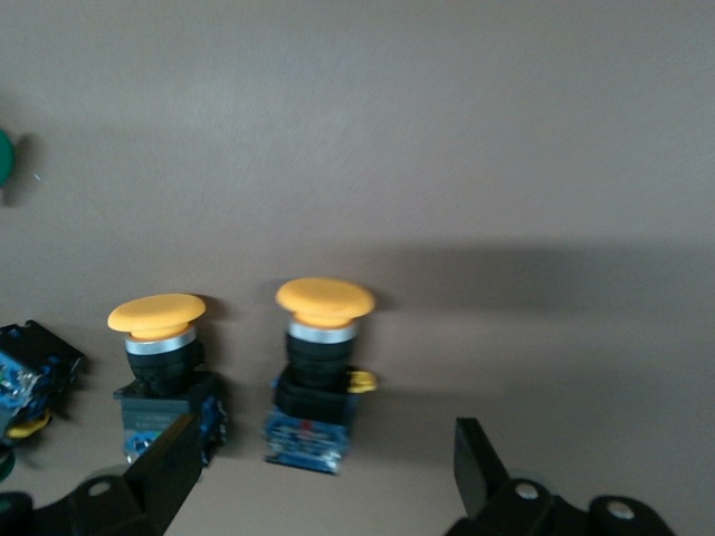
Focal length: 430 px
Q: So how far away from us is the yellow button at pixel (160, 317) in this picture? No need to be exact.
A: In this image, the depth of the yellow button at pixel (160, 317) is roughly 179 mm.
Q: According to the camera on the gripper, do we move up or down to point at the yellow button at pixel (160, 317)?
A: To point straight at the yellow button at pixel (160, 317), the robot's hand shifts in its camera picture up.
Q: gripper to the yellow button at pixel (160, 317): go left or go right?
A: In the photo, the yellow button at pixel (160, 317) is found to the left of the gripper.
